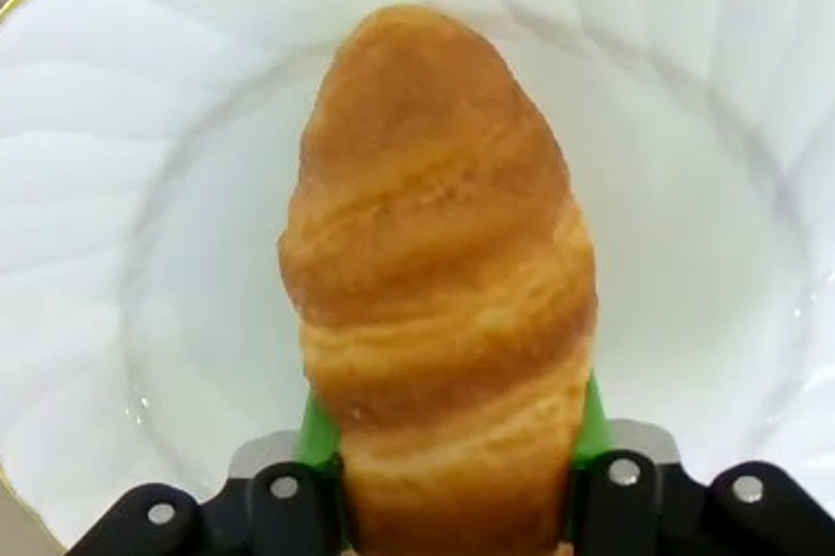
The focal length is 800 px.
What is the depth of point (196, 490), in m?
0.17
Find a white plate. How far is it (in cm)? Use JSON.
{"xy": [743, 171], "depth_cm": 14.2}
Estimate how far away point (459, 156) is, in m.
0.11
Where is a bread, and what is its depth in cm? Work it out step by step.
Pixel: (439, 286)
Endpoints: (299, 341), (596, 321)
Size in pixels = √((596 − 299)² + (341 − 321)²) = 298 px
Real size ≈ 4.4 cm
Distance from the camera = focal length × real size ÷ size in pixels = 800 × 4.4 ÷ 298 = 11.8 cm
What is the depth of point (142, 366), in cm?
16.0
